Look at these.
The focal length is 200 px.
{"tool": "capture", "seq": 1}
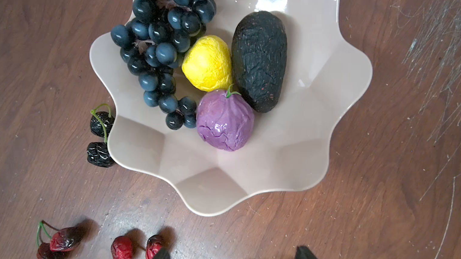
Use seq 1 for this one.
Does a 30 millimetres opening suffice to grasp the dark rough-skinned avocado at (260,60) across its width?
no
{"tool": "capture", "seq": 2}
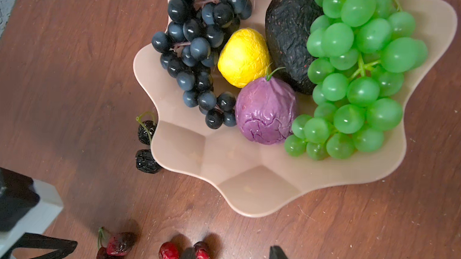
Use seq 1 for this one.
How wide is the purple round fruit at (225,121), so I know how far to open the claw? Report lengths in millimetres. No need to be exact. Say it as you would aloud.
fifty-seven millimetres
